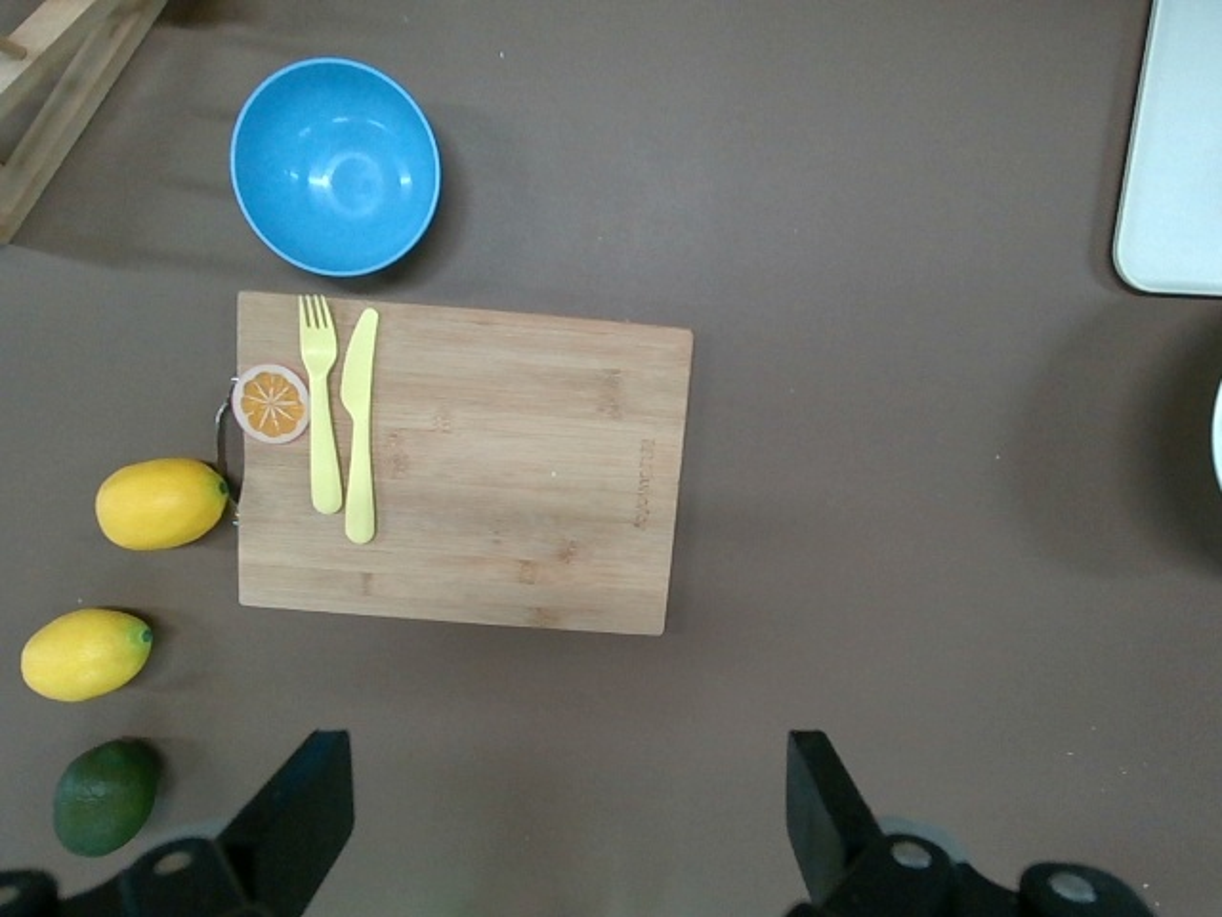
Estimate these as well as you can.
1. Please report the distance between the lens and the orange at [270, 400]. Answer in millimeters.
Approximately 536 millimeters
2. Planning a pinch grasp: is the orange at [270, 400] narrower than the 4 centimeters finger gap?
No
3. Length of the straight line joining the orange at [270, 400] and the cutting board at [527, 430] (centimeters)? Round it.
Approximately 19 centimeters
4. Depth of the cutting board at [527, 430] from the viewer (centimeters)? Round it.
Approximately 55 centimeters
